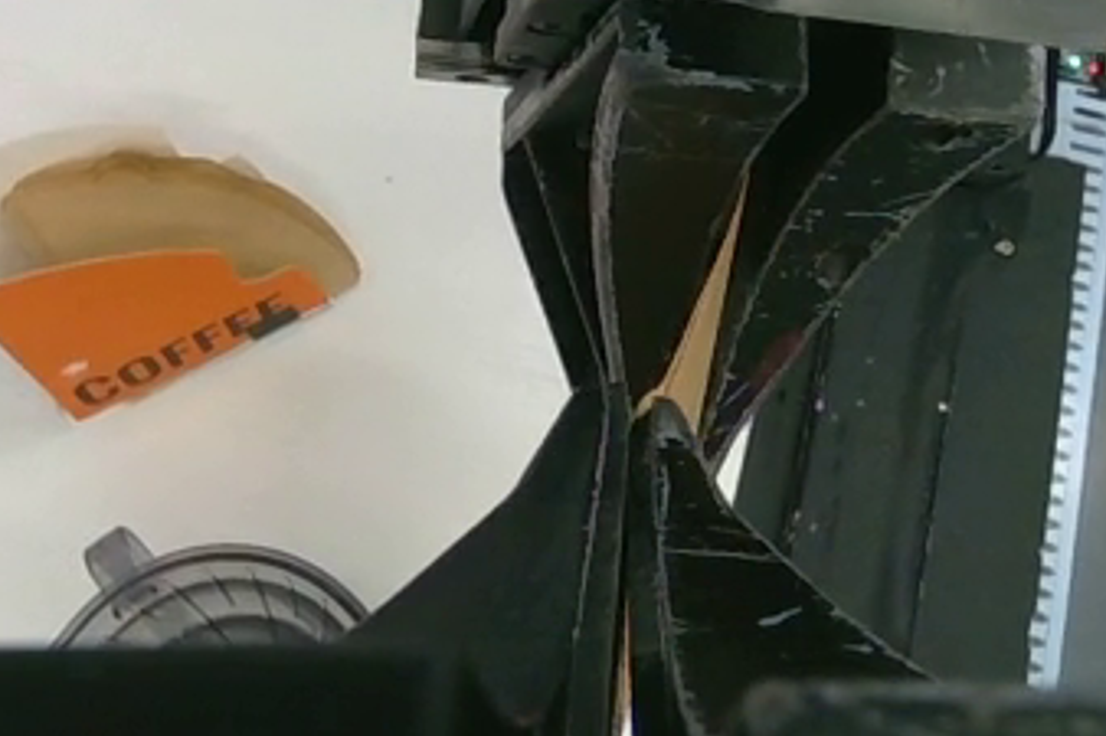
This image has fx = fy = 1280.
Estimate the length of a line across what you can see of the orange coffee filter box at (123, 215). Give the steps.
True span ≈ 11.6 cm
Opposite edges: (83, 132), (196, 365)
Span in the image = √((196 − 83)² + (365 − 132)²) = 259 px
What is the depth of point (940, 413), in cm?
60.6
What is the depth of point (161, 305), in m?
0.537
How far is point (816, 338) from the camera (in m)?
0.618
